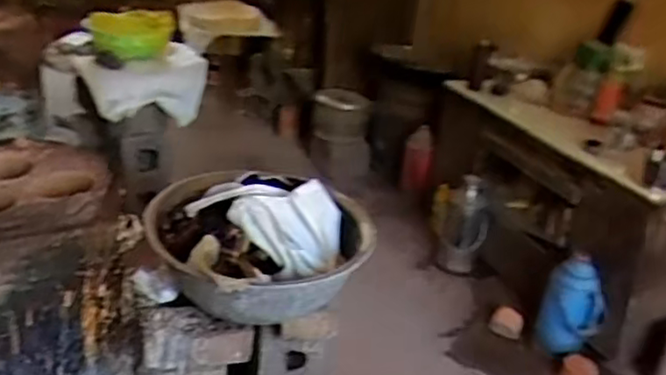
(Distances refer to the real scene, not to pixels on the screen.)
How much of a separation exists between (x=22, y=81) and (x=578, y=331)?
83.79 inches

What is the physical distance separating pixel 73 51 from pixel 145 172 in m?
0.592

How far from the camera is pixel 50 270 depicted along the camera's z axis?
3.962 feet

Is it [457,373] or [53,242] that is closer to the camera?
[53,242]

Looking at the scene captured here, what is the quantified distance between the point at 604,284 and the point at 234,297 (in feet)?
5.013

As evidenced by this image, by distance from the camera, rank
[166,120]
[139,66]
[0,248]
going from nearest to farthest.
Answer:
[0,248] < [139,66] < [166,120]

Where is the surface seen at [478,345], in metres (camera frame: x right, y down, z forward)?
(0.523, 0.567, 2.376)

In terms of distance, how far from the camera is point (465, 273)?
9.168 feet

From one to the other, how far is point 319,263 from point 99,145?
52.54 inches

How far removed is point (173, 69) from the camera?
2415mm

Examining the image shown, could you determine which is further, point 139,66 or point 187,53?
point 187,53

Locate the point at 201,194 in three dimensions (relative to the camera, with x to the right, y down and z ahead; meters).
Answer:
(-0.323, 0.016, 1.635)

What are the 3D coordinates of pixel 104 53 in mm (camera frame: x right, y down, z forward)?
(-847, -496, 2461)

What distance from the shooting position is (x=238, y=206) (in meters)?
1.491

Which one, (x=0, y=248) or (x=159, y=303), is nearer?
(x=0, y=248)

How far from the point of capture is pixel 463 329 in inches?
96.87

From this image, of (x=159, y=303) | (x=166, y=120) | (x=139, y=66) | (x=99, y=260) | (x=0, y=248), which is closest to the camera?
(x=0, y=248)

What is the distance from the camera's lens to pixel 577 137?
261.1 centimetres

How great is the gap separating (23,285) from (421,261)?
199.4 cm

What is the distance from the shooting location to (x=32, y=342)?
4.151 ft

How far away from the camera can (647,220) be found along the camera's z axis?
2.286 meters

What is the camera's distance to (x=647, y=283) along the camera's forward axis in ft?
7.838

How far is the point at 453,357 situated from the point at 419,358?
4.69 inches
